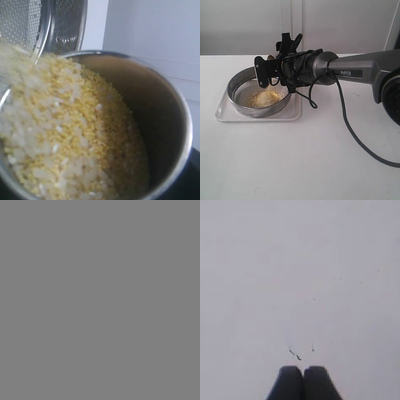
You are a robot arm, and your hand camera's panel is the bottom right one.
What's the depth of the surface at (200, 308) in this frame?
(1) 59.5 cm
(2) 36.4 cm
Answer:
2
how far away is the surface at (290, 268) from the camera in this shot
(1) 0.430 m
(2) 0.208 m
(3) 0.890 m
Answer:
1
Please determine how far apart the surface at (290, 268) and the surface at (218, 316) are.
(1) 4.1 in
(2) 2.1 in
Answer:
1
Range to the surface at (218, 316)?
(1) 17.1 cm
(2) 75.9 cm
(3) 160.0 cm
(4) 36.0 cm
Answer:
4
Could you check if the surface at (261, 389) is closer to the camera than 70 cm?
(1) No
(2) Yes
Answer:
2
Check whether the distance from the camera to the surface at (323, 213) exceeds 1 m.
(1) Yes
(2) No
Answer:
2
